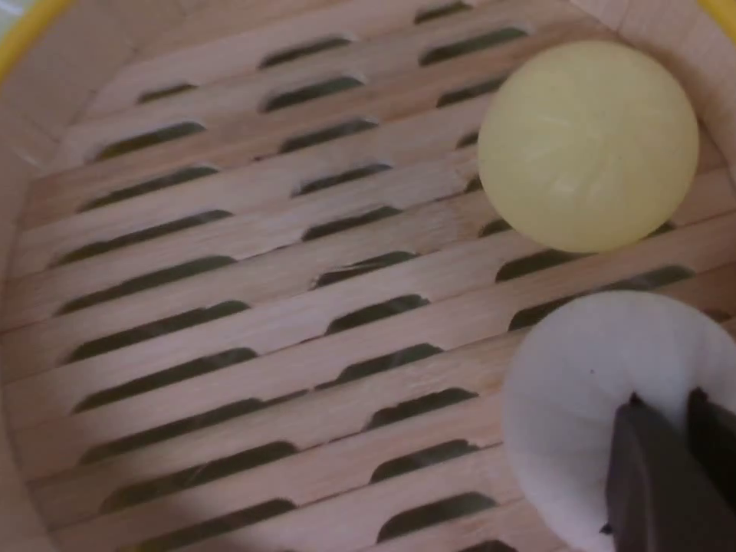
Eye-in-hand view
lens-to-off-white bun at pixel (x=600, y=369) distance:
116mm
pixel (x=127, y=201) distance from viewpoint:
206mm
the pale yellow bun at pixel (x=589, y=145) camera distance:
166mm
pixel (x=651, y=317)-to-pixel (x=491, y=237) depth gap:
78mm
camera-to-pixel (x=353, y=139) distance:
208mm
